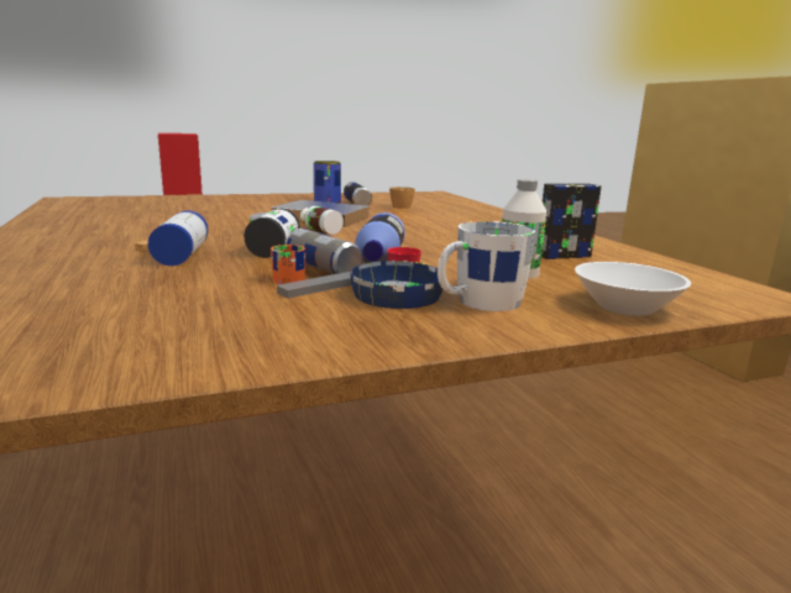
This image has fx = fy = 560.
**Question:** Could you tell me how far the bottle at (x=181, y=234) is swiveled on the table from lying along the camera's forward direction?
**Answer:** 8 deg

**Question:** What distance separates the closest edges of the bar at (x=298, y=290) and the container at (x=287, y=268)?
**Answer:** 2.2 cm

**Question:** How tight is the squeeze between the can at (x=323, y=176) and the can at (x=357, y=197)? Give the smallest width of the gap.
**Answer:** 1.2 cm

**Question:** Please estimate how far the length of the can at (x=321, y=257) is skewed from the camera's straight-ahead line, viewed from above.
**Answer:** 43 deg

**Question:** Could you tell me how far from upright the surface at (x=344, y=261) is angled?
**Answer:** 0 deg

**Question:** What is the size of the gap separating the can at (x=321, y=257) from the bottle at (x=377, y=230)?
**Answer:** 0.8 cm

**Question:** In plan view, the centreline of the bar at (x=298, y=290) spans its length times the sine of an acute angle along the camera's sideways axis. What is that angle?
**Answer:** 48 deg

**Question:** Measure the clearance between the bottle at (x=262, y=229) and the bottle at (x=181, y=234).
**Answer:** 7.0 cm

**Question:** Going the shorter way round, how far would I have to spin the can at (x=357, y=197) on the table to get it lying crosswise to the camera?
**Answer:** 74 deg

